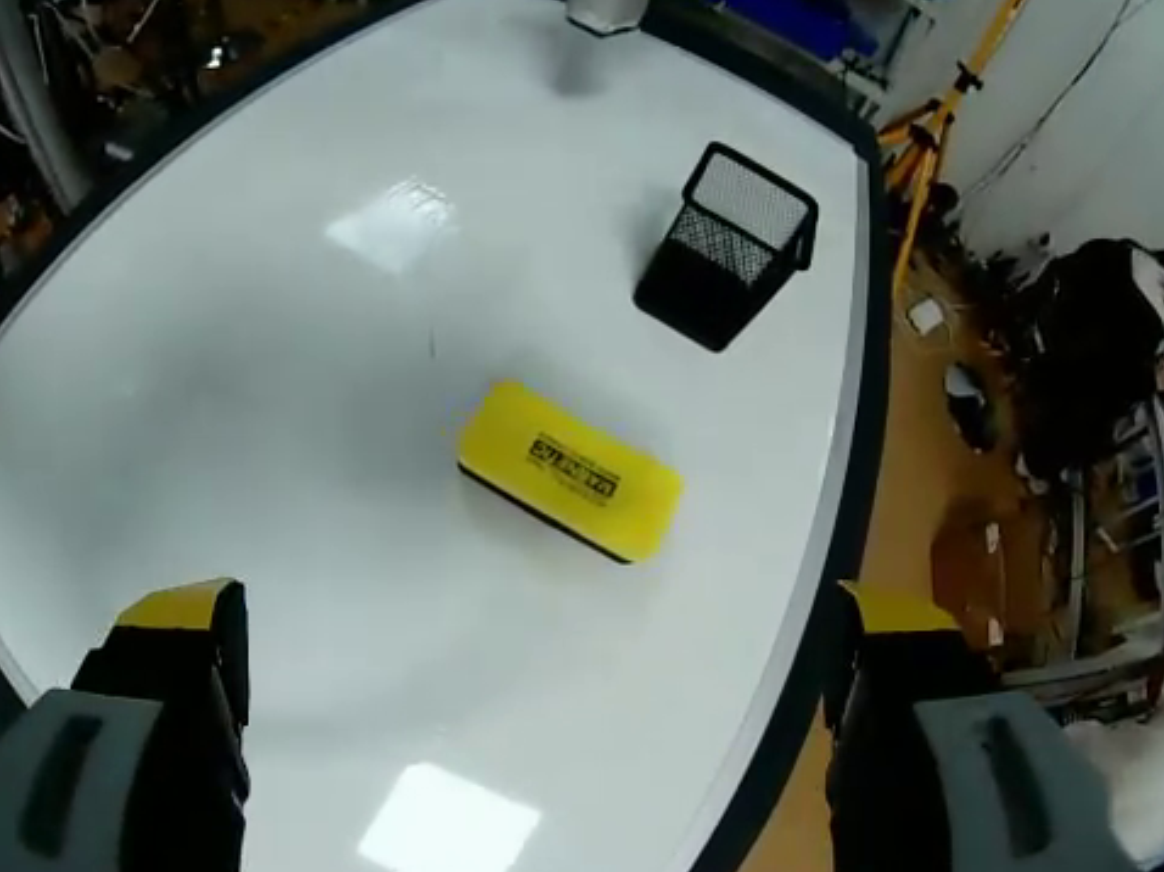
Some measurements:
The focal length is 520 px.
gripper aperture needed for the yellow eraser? approximately 5.1 centimetres
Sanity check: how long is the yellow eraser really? approximately 10.9 centimetres
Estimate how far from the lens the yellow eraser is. approximately 24.1 centimetres
